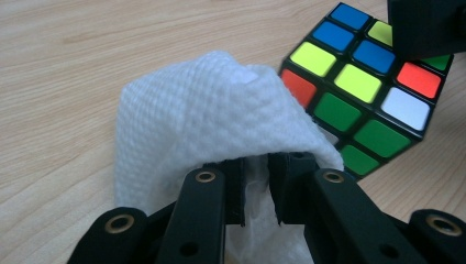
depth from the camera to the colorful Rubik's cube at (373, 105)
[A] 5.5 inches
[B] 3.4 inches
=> [B]
